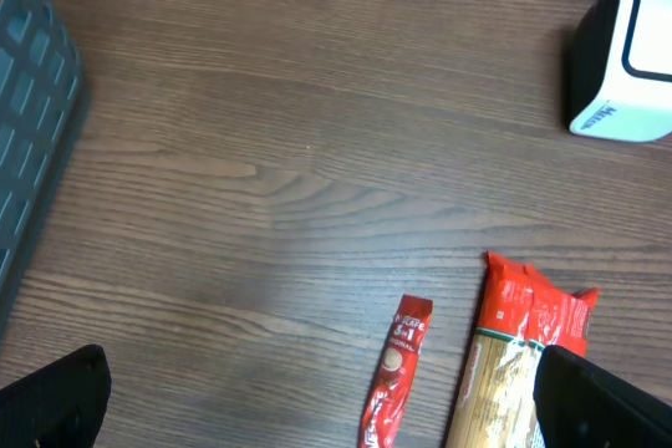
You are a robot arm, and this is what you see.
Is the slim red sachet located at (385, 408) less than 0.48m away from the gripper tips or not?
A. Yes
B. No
A
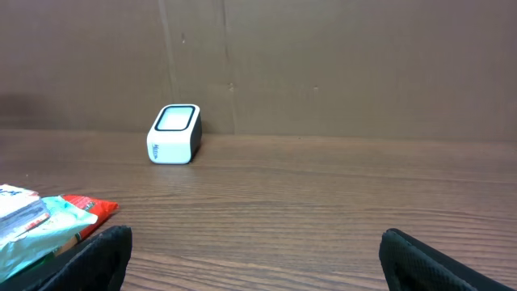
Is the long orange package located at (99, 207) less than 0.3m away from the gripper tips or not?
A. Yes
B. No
B
